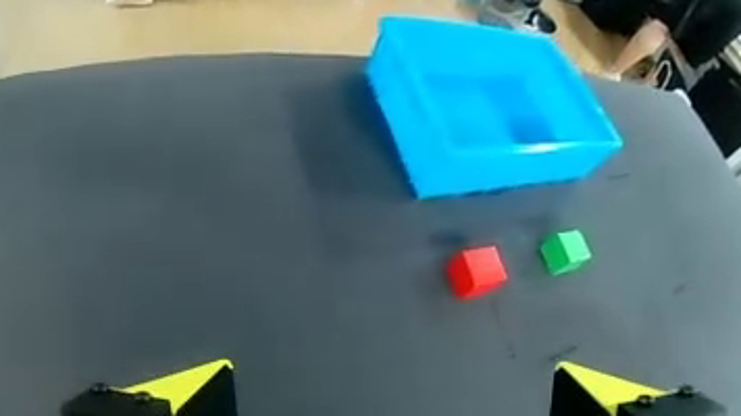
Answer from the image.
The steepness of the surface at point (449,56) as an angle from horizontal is 83°.
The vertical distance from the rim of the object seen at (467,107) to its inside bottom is 67mm.
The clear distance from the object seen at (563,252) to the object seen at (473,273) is 69mm.
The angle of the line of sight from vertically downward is 36°.
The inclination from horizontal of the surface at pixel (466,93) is 4°.
